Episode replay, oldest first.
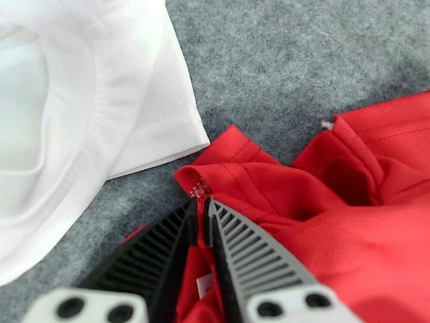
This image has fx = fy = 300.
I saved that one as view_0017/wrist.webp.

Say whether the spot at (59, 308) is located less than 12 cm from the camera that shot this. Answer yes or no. yes
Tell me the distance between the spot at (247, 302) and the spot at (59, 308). roughly 4 cm
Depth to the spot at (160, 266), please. roughly 9 cm
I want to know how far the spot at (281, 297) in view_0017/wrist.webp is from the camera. roughly 7 cm
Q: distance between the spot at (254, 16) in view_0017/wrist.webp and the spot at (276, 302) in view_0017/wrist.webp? roughly 12 cm
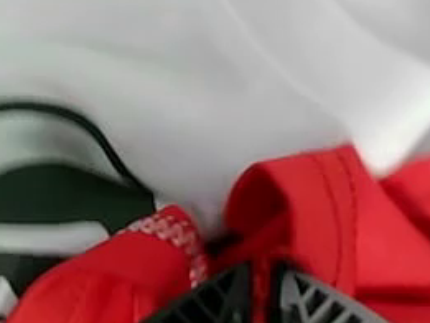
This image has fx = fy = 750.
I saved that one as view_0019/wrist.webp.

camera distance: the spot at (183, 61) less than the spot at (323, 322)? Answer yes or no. no
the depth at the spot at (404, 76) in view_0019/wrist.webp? roughly 14 cm
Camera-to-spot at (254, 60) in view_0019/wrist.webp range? roughly 15 cm
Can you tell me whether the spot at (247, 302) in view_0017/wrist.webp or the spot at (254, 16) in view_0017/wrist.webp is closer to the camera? the spot at (247, 302) in view_0017/wrist.webp
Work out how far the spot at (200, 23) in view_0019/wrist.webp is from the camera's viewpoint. roughly 15 cm
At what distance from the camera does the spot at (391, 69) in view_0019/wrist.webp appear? roughly 15 cm
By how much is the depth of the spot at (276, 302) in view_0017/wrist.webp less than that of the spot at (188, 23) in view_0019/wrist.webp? 8 cm
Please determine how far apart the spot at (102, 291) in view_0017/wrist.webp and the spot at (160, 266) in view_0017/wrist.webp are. roughly 2 cm
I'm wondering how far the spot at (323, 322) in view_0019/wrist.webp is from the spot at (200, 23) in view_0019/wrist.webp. roughly 7 cm
